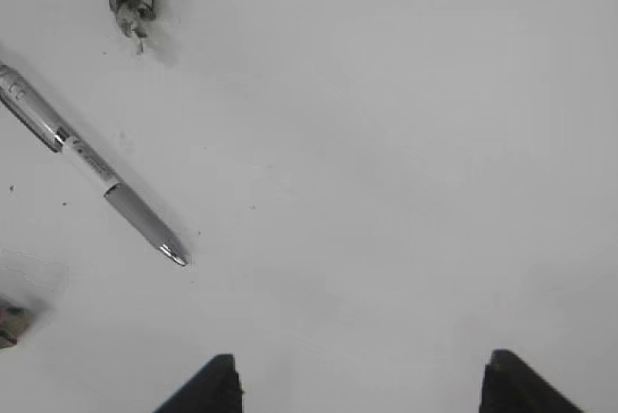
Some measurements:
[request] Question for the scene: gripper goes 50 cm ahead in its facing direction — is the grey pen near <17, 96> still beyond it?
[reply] no
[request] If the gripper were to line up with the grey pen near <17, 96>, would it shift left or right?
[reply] Confirmed: left.
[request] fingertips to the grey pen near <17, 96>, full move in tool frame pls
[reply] Shift 17.4 cm left, 2.6 cm up and 20.6 cm forward.
